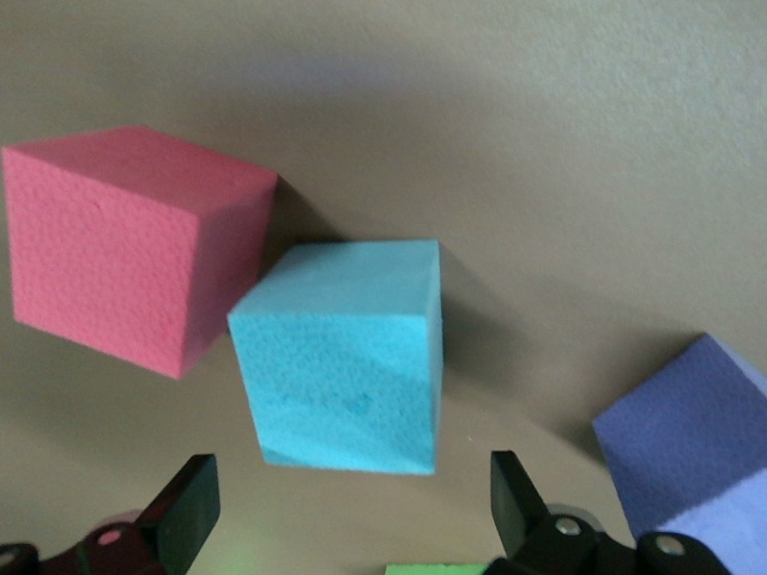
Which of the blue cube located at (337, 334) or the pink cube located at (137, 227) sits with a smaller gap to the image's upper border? the pink cube
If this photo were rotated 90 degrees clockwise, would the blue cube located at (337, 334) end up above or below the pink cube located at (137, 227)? below
